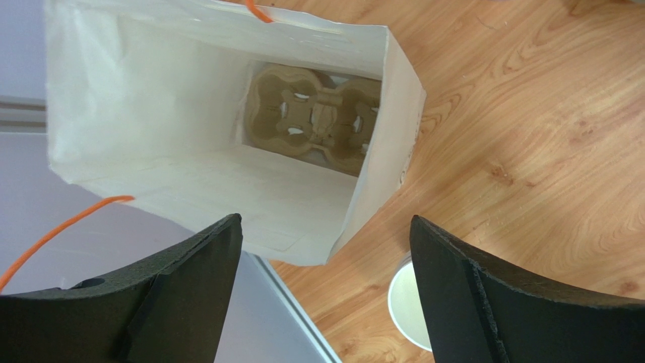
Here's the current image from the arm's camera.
Q: Is the paper bag at (189, 99) less than 100 mm from the gripper's fingertips? (yes/no)
A: No.
